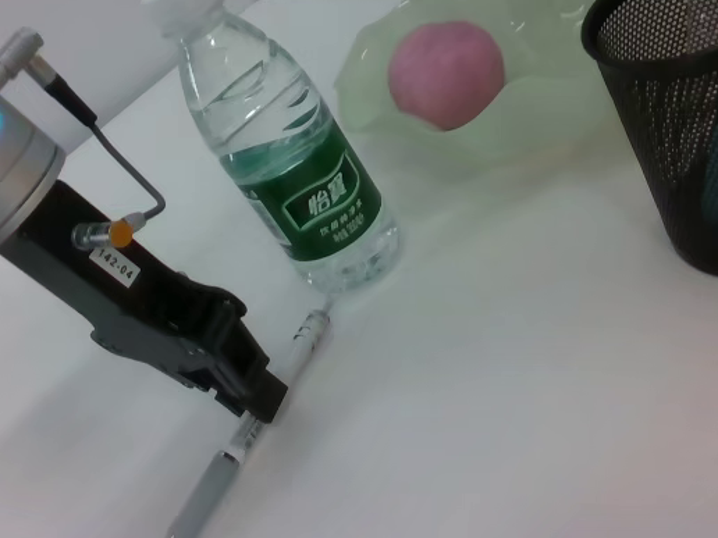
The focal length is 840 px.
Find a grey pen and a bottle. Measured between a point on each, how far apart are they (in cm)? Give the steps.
Grey pen: at (214, 485), depth: about 37.1 cm
Bottle: at (260, 113), depth: about 38.6 cm
Gap across the image: about 16.6 cm
Depth gap = 38.6 - 37.1 = 1.5 cm
Straight-line distance = sqrt(gap across the image^2 + depth gap^2) = sqrt(16.6^2 + 1.5^2) = 16.7 cm
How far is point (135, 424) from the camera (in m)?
0.447
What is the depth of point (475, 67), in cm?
46.9
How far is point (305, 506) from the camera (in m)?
0.344
